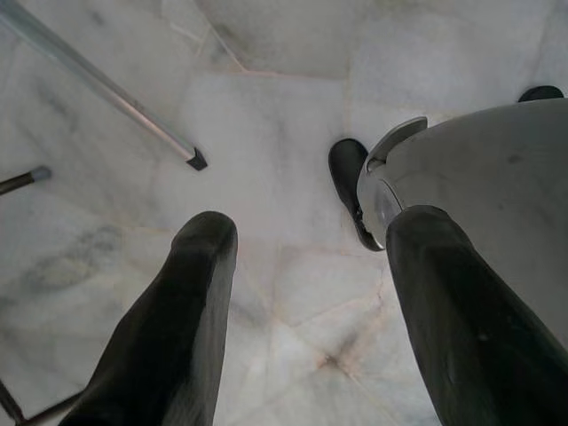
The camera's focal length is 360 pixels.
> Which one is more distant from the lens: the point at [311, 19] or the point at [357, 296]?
Measured from the camera, the farther of the point at [311, 19] and the point at [357, 296] is the point at [357, 296].
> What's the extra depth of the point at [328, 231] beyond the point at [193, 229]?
The point at [328, 231] sits deeper in the scene than the point at [193, 229], by 20.2 inches.
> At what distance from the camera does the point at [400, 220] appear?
From the viewpoint of this photo, the point at [400, 220] is 3.8 inches away.
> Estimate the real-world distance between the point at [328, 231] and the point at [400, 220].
A straight line from the point at [328, 231] to the point at [400, 220] would be 20.1 inches long.
